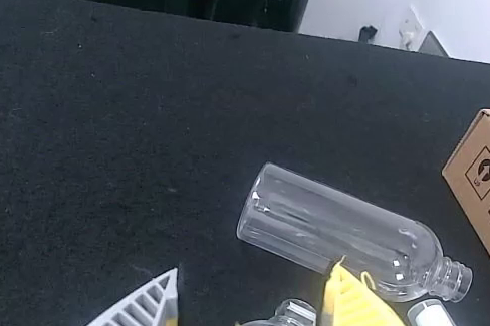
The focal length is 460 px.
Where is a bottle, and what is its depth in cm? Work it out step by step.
Pixel: (296, 218)
Edge pixels: (247, 199), (468, 287)
Apparent size = sqrt((468 - 247)^2 + (287 - 199)^2) = 238 px
Real size: about 11.6 cm
Depth = focal length * real size / apparent size = 460 * 11.6 / 238 = 22.4 cm
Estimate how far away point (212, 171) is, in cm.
28.8
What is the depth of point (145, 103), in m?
0.324
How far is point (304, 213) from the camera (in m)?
0.228
